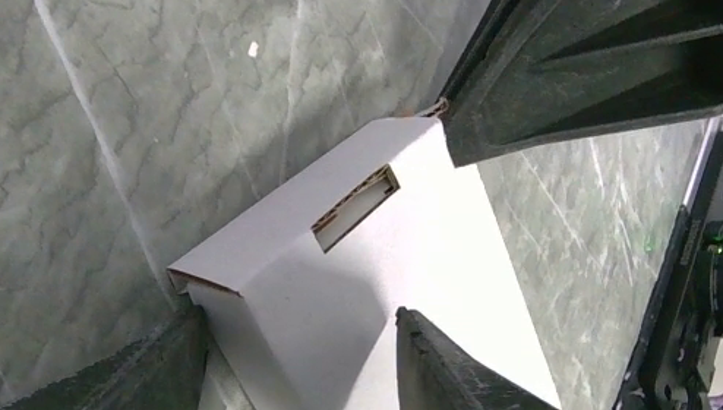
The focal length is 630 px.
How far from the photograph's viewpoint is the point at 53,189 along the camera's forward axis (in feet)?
0.42

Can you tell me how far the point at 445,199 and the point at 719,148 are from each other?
317 millimetres

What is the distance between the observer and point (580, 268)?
292mm

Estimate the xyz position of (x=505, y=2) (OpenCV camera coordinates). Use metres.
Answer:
(0.040, -0.057, 0.185)

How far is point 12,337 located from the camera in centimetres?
12.1

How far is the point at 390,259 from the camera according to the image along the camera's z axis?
0.515ft

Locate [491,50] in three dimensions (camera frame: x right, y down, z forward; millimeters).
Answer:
(35, -42, 179)

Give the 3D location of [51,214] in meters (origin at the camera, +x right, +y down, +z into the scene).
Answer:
(-0.065, 0.002, 0.128)

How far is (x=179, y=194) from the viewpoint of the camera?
149 mm

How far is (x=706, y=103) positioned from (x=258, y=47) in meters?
0.12

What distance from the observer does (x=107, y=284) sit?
13.5 cm

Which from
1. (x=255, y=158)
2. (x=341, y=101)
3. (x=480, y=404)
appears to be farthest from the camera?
(x=341, y=101)

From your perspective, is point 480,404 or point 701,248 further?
point 701,248

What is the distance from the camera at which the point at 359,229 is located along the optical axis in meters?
0.15

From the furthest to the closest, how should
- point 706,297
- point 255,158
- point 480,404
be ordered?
point 706,297 → point 255,158 → point 480,404

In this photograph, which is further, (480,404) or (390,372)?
(390,372)

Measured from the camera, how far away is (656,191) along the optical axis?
0.36 m

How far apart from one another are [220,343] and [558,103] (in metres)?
0.11

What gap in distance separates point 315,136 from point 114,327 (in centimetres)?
7.6

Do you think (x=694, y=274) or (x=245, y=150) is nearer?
(x=245, y=150)

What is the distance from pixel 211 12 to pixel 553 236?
7.03 inches

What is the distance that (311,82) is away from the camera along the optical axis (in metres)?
0.18
